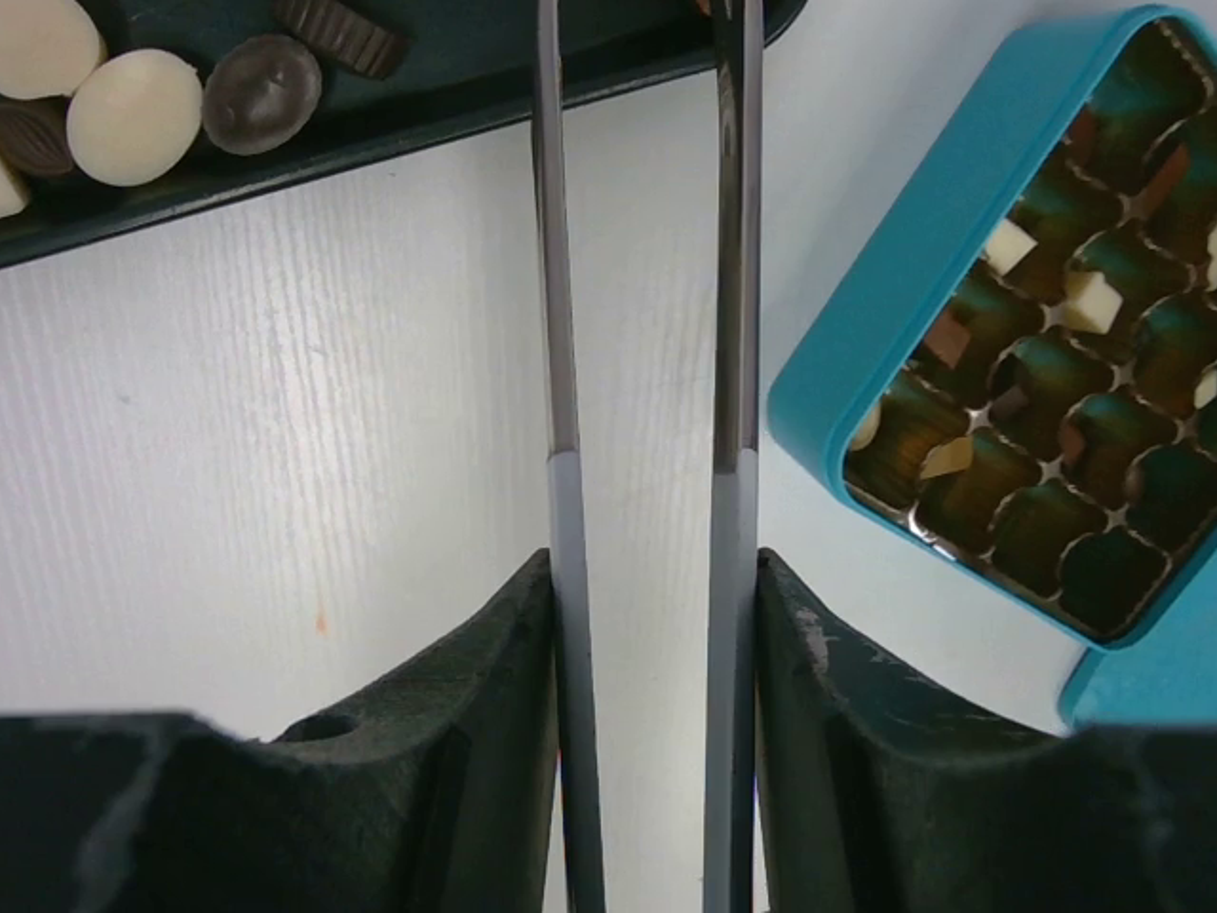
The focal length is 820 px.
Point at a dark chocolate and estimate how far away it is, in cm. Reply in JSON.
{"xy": [265, 84], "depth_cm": 22.1}
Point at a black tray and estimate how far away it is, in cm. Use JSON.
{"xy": [455, 94], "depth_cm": 24.4}
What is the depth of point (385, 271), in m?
0.266
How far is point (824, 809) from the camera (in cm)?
7.1
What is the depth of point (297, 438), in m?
0.278
